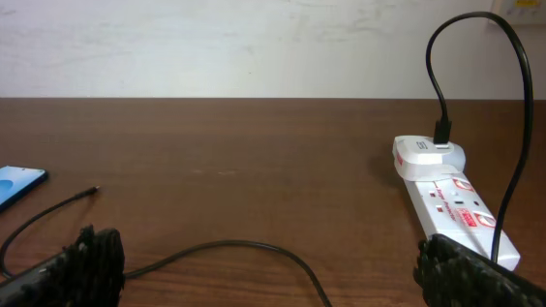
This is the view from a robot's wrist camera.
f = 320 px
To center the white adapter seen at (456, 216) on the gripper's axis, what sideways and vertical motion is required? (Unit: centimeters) 17.4 centimeters to the right and 12.9 centimeters down
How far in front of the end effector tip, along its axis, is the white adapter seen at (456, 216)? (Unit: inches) 6.7 inches
